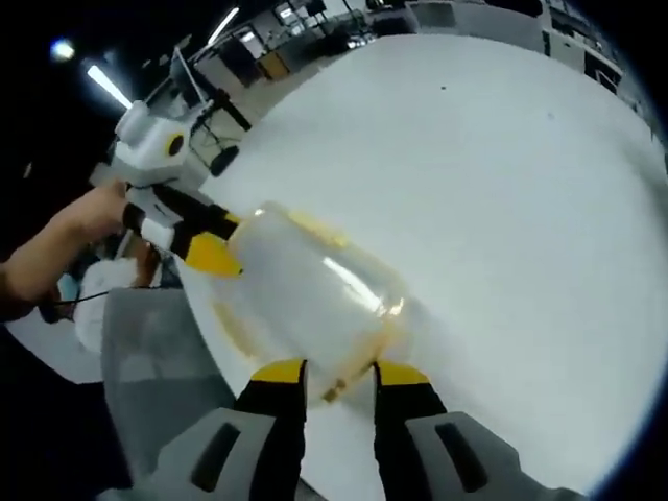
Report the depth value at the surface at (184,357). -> 246 millimetres
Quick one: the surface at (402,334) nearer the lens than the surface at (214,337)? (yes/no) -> yes
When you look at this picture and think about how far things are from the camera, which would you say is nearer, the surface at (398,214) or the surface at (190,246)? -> the surface at (190,246)
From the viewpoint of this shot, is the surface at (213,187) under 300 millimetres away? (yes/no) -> no
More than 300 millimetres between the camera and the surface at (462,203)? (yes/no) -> no
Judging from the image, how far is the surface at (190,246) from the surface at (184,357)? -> 216 millimetres
